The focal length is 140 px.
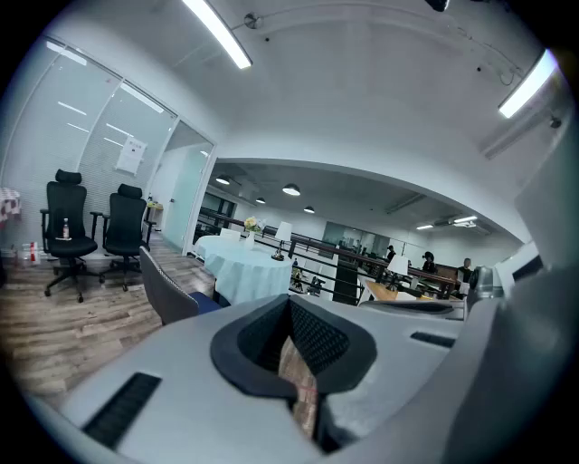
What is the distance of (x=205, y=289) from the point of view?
157.8 centimetres

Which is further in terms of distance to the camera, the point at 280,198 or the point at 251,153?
the point at 280,198

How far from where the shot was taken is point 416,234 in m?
4.549

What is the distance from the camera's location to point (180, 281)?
1522 mm

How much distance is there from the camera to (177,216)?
7.920ft

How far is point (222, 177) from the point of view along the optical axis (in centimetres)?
448.2

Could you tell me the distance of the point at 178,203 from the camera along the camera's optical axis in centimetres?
243.0

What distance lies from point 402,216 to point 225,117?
6825 millimetres

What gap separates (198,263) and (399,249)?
22.208ft

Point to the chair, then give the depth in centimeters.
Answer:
[167, 293], 39.4 centimeters

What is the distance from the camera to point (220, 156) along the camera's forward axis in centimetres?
246.0

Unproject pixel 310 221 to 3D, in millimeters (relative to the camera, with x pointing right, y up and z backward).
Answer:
(900, 336, -5590)

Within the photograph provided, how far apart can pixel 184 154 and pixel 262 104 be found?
2146mm

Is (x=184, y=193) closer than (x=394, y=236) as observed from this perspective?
Yes

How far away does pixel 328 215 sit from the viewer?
18.384 ft

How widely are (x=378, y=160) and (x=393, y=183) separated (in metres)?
0.410

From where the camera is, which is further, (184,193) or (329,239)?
(329,239)

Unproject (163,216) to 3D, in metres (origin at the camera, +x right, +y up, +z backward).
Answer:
(-3.015, 0.324, -2.588)
